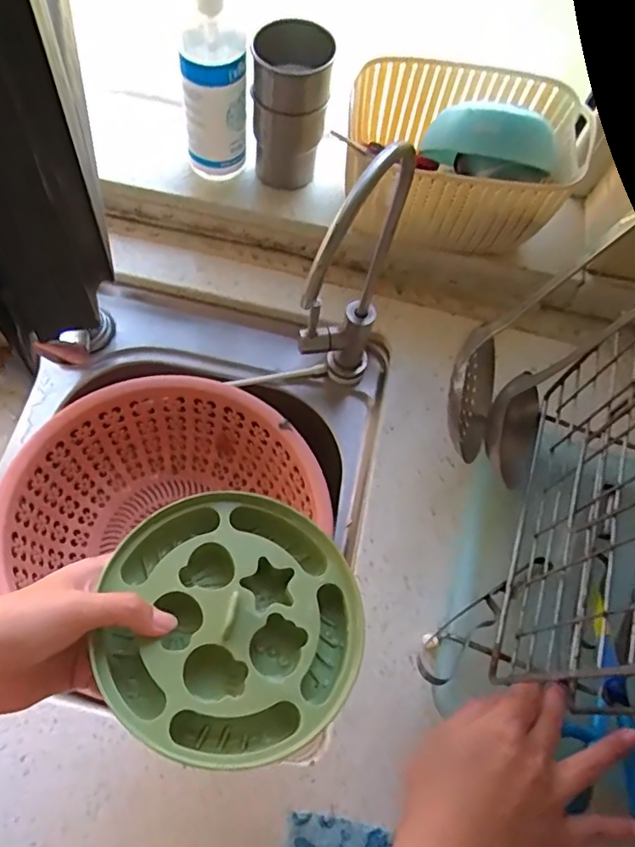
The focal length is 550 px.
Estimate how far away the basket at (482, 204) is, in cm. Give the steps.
Endpoints: (347, 135), (596, 135)
Physical size ≈ 24.3 cm
Size in the image = 596 − 347 = 249 px
Distance from the camera = focal length × physical size / size in the image = 550 × 24.3 / 249 = 53.7 cm
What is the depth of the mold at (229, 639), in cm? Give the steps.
Endpoints: (226, 490), (226, 770)
Physical size ≈ 16.4 cm
Size in the image = 770 − 490 = 280 px
Distance from the camera = focal length × physical size / size in the image = 550 × 16.4 / 280 = 32.2 cm
